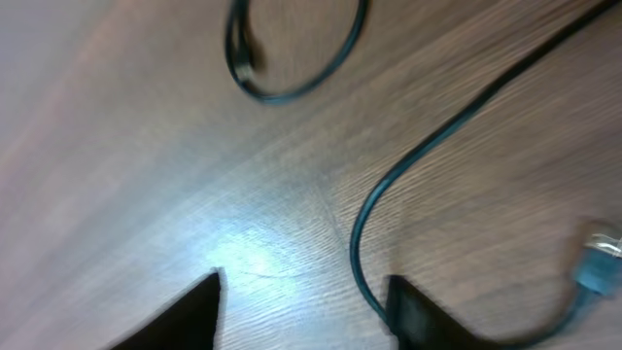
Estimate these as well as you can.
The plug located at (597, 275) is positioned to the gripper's right.
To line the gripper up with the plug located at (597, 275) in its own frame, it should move 142 millimeters right and 38 millimeters down.
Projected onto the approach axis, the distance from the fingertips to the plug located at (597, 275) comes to 48 millimeters.
